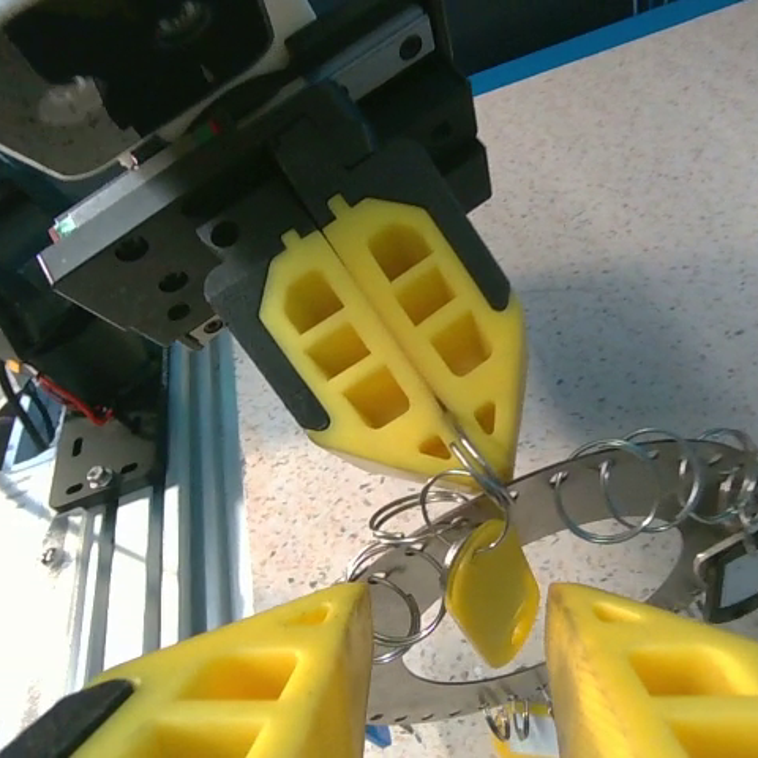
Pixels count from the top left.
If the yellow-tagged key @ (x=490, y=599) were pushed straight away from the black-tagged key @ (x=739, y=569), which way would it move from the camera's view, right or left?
left
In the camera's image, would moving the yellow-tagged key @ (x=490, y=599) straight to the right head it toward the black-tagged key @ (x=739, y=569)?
yes
